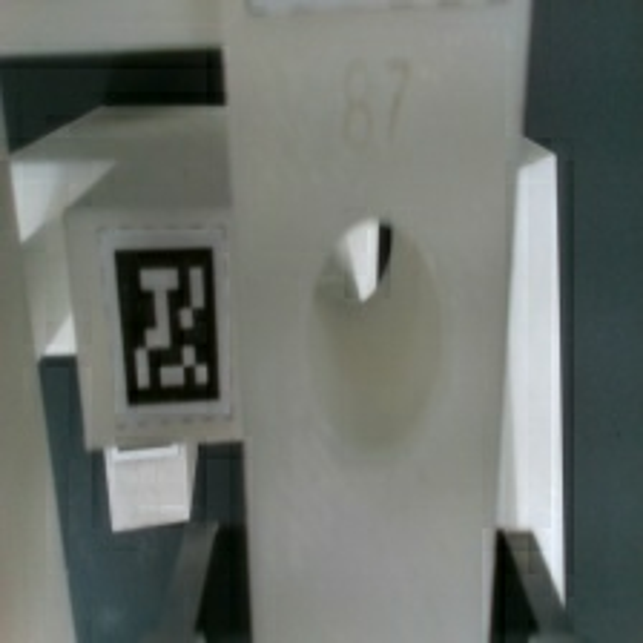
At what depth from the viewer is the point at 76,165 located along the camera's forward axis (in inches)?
4.52

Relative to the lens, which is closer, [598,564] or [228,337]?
[228,337]

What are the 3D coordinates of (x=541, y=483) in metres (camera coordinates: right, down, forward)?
(0.092, 0.040, 0.195)

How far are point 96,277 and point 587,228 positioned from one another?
200 mm

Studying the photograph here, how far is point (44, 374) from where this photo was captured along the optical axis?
202 millimetres

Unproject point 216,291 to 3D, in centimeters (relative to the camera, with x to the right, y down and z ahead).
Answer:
(-2.3, -0.3, 9.4)

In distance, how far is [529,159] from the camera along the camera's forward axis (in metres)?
0.172

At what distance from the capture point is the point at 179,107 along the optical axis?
17.9cm

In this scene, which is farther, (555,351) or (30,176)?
(555,351)

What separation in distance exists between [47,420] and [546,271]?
21.7cm

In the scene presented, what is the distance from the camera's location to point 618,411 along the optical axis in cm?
22.5

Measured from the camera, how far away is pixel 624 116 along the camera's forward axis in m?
0.196

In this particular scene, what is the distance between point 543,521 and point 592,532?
0.061 meters

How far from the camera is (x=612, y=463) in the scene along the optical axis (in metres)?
0.231

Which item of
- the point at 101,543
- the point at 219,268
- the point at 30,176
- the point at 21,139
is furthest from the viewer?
the point at 101,543

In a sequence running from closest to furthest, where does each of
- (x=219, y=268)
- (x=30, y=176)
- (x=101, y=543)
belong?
(x=219, y=268), (x=30, y=176), (x=101, y=543)

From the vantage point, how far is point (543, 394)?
18.7 cm

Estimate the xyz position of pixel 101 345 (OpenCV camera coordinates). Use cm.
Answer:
(-4.7, 0.3, 9.5)

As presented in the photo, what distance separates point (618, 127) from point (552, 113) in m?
0.031

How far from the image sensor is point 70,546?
8.69 inches

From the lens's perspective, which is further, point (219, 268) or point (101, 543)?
point (101, 543)

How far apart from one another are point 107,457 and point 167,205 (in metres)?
0.109

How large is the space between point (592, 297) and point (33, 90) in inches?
9.68
